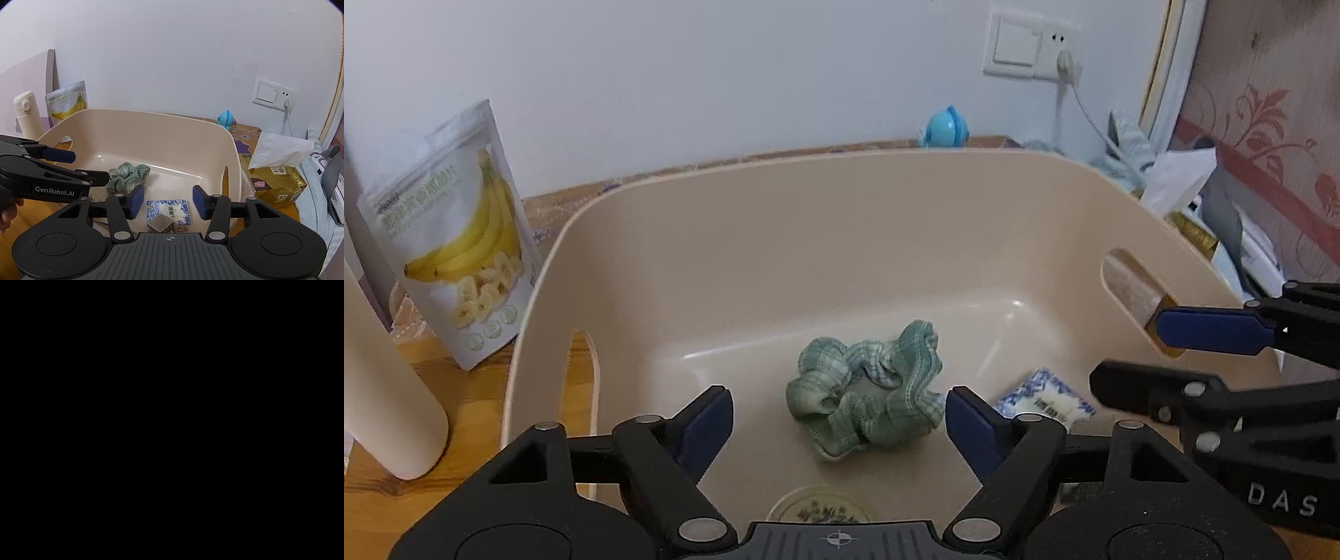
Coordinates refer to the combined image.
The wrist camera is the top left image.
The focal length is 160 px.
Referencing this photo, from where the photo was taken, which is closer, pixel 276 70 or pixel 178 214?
pixel 178 214

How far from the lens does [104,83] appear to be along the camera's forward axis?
52.1 cm

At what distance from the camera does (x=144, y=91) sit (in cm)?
52.5

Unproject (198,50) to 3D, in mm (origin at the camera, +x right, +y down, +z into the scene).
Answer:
(85, -309, 417)

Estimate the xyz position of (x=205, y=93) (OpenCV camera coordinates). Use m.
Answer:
(0.114, -0.194, 0.497)

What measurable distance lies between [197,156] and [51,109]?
391mm

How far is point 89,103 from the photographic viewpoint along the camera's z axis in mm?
579

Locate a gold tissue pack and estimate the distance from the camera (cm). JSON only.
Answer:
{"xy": [277, 178], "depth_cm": 22.7}

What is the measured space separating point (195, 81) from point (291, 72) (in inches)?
13.78

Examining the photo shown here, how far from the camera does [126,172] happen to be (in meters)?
0.279

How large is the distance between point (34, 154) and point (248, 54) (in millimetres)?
570

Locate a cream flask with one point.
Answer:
(28, 116)

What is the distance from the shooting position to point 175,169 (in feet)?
1.050

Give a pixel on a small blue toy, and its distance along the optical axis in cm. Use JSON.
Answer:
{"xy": [226, 120], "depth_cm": 43.7}

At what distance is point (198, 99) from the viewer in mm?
515

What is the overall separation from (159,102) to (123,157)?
0.923 feet

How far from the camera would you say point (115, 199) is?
0.087 m

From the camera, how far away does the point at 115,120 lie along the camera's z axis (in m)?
0.295

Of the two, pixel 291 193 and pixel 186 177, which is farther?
pixel 186 177

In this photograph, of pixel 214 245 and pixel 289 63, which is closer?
pixel 214 245
